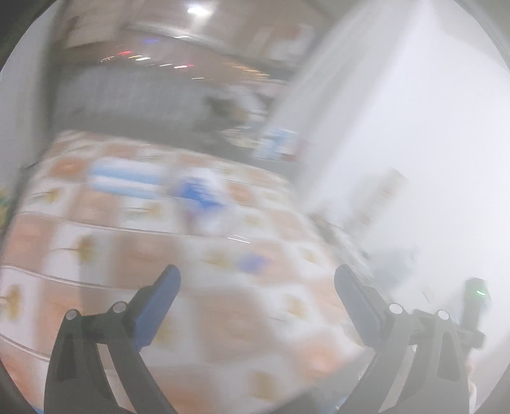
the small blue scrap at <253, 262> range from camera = 32cm
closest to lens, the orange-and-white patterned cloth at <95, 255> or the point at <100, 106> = the orange-and-white patterned cloth at <95, 255>
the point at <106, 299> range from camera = 16cm
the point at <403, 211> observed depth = 121cm
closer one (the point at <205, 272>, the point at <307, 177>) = the point at <205, 272>
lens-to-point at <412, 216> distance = 115cm
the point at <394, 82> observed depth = 89cm
